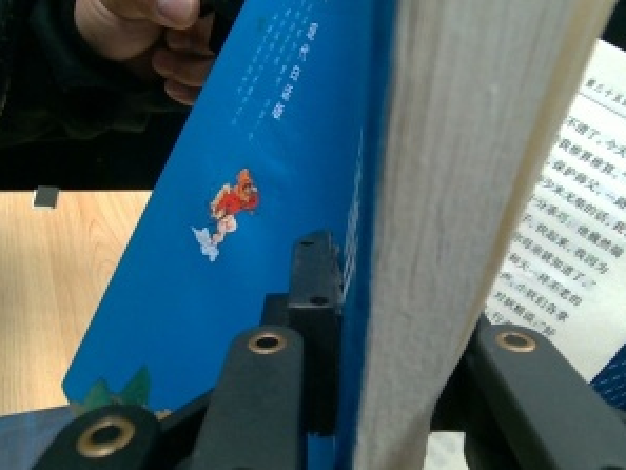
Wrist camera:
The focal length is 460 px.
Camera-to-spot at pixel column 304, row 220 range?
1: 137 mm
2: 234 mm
1
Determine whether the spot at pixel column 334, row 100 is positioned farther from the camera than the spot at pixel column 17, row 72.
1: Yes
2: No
2
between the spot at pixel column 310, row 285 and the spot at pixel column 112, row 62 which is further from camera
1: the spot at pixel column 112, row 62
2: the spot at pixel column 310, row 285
1
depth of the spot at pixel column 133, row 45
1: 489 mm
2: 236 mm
2
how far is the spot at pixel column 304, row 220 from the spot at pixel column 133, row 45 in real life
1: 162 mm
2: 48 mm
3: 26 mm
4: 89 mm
1
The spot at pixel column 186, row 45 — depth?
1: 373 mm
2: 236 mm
2
